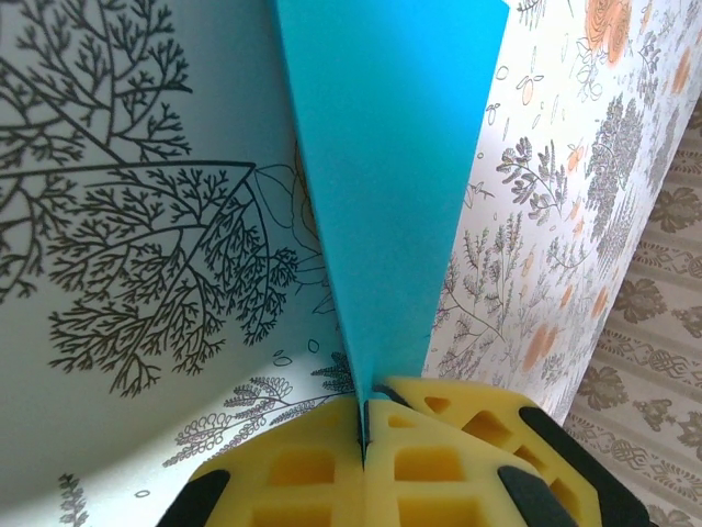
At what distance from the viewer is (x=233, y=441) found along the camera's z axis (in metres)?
0.102

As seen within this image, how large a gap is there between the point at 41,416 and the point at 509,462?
2.90 inches

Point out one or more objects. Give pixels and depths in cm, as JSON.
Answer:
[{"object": "blue paper", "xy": [384, 165], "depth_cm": 10.5}]

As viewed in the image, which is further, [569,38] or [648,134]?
[648,134]

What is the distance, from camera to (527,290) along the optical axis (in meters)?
0.247

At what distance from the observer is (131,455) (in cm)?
8.2

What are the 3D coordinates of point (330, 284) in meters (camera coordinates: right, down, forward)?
(-0.006, 0.005, 0.109)

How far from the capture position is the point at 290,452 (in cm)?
7.1

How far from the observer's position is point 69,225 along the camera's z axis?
6.1 centimetres

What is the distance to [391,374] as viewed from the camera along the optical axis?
4.93 inches

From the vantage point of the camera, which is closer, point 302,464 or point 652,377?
point 302,464

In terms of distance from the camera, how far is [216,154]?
0.075m

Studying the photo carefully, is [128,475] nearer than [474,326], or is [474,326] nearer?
[128,475]

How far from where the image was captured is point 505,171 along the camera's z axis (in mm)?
170

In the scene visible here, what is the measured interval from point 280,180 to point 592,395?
0.698 metres

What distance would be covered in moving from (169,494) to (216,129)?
0.078 m

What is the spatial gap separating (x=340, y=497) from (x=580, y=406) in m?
0.704

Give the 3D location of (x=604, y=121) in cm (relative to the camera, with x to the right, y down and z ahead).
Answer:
(15.2, -8.7, 25.7)
